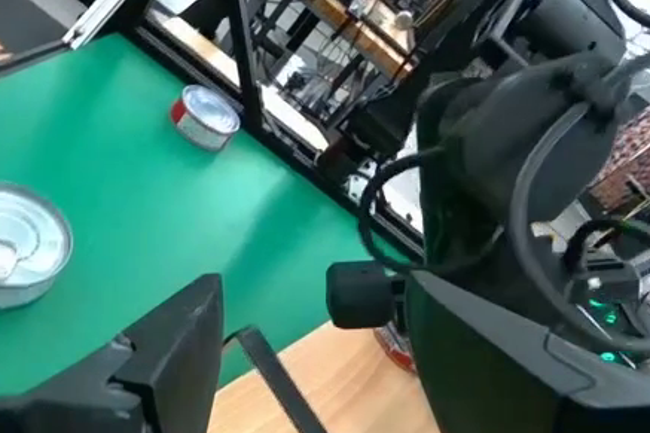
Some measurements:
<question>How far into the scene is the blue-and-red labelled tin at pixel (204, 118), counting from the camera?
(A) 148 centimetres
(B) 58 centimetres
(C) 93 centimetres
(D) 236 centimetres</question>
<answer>(B) 58 centimetres</answer>
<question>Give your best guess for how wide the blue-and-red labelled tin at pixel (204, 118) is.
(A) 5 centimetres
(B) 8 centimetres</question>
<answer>(B) 8 centimetres</answer>
